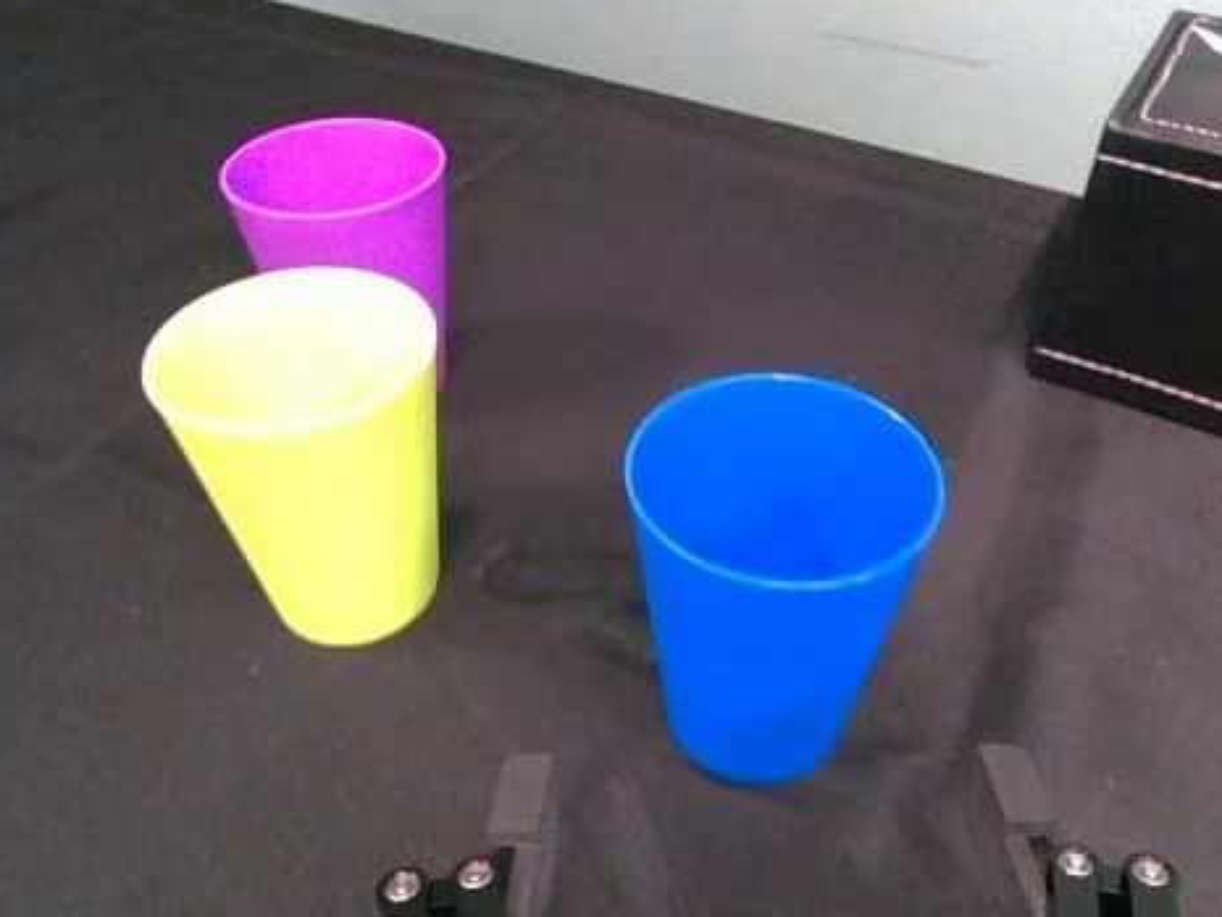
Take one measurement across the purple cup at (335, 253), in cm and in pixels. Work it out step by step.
Actual size ≈ 5.5 cm
Edges: (250, 253), (445, 253)
Apparent size = 445 − 250 = 195 px
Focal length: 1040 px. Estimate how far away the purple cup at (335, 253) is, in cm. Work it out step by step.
Depth = focal length × actual size ÷ apparent size = 1040 × 5.5 ÷ 195 = 29.3 cm
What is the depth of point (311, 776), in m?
0.243
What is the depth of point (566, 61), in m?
0.888
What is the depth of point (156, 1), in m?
0.630
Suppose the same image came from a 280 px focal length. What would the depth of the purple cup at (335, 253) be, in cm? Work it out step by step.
Depth = focal length × actual size ÷ apparent size = 280 × 5.5 ÷ 195 = 7.9 cm
